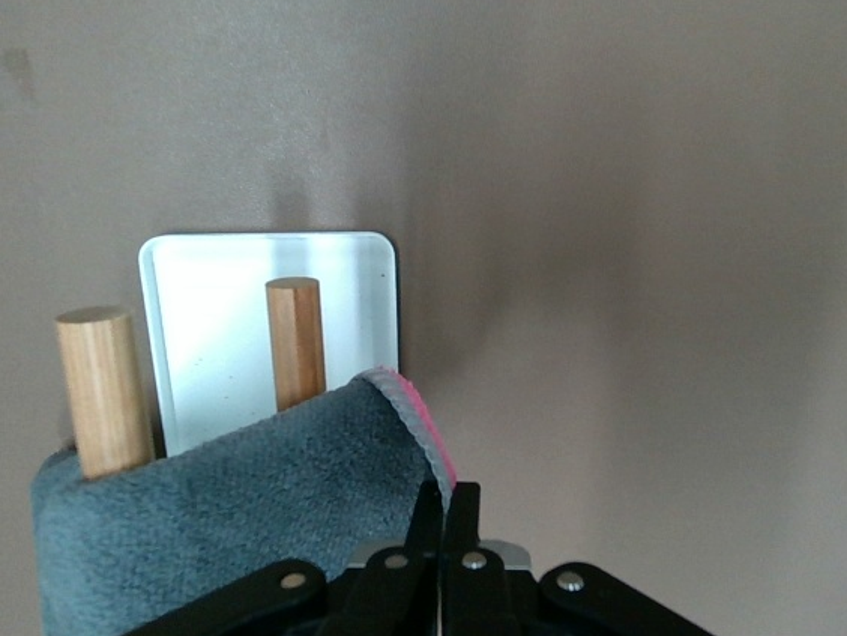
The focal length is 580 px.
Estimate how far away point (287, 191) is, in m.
0.251
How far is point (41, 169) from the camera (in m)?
0.234
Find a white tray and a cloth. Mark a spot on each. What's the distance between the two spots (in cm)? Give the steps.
White tray: at (204, 295), depth ≈ 25.3 cm
Cloth: at (322, 477), depth ≈ 15.2 cm
Gap in the image plane ≈ 9.3 cm
Depth gap = 25.3 - 15.2 = 10.1 cm
Total distance = sqrt(gap in the image plane^2 + depth gap^2) = sqrt(9.3^2 + 10.1^2) = 13.7 cm
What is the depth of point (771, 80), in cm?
27.4
